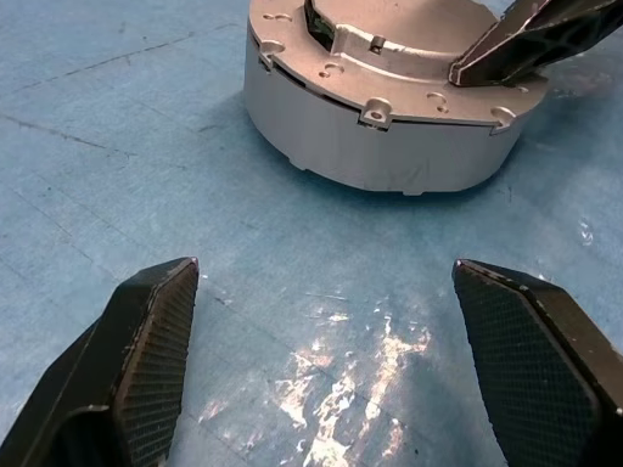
Next, the distance between the point at (572,5) and the point at (595,178). Use cm.
6.5 cm.
Let me check the distance from the point at (11,191) to the point at (79,167). Use cm.
1.9 cm.
Quick one: depth of the point at (420,166)? Use cm.
12.6 cm.
In this picture, how far from the camera is the point at (572,5)? Use cm.
12.0 cm.
distance camera the point at (11,191)
Use cm.
12.4 cm.
What depth does the camera see the point at (595,178) at? Use cm.
16.3 cm.
Tell me the distance between the point at (48,273) and the point at (588,38). Use cm.
15.1 cm.
